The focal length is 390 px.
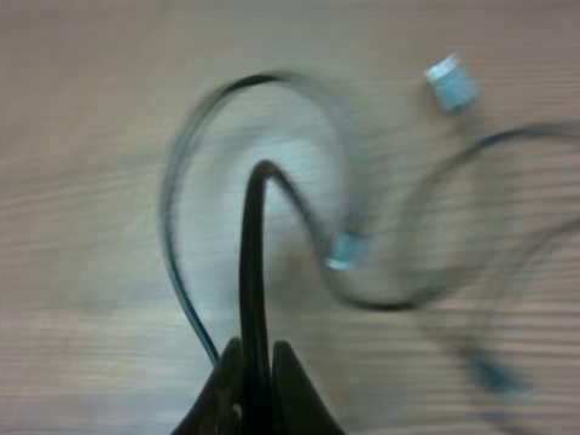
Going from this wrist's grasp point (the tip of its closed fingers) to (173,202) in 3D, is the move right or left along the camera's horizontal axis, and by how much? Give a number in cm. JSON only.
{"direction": "left", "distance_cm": 7.3}

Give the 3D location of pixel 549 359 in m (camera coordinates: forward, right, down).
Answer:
(0.267, 0.171, 0.094)

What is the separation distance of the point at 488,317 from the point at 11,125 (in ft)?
1.141

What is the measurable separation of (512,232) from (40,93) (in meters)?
0.334

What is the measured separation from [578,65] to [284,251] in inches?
9.25

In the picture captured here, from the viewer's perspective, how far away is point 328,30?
0.267 meters

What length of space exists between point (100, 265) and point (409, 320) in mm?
209

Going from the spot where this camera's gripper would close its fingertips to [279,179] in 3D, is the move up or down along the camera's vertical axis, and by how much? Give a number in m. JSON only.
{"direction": "up", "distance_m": 0.060}

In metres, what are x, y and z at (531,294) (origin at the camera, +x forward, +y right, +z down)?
(0.268, 0.160, 0.051)

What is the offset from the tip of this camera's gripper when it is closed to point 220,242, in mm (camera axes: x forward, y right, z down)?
(165, -41, -18)

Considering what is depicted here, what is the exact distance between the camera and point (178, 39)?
0.263 m

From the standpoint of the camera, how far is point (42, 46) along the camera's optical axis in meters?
0.259

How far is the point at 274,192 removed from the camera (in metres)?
0.263

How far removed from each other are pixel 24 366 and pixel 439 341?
27.8 cm

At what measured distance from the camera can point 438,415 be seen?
26.3 cm

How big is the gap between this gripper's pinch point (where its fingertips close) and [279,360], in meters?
0.016

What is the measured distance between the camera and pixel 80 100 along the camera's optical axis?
25.9 cm

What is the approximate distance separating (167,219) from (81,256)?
0.063 m

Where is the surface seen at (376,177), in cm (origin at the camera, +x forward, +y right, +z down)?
(26.6, 5.7, -2.7)

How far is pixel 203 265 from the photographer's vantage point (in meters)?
0.259

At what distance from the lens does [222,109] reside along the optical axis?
0.263m

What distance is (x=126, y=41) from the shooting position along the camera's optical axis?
261mm
